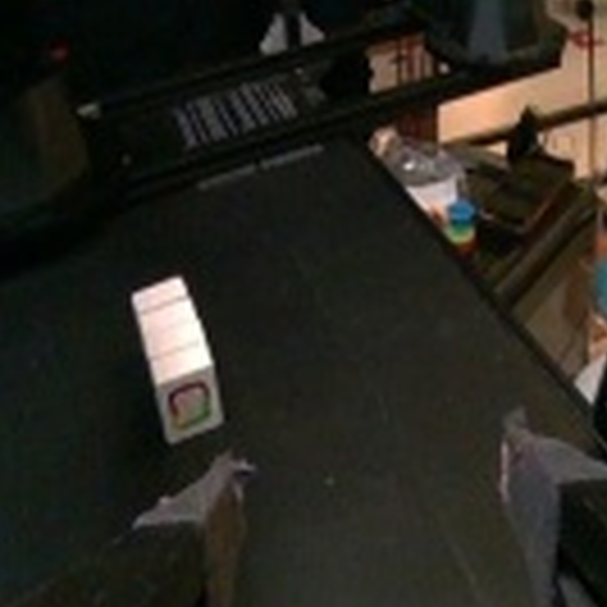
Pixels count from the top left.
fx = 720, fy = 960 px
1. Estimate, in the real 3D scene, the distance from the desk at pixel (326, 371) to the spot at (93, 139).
~36.9 centimetres
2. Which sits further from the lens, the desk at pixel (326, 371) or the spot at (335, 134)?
Probably the spot at (335, 134).
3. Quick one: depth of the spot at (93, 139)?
Depth: 73.4 centimetres.
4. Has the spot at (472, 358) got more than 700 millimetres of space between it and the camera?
No.
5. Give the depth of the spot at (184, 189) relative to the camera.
Looks like 68.4 centimetres.
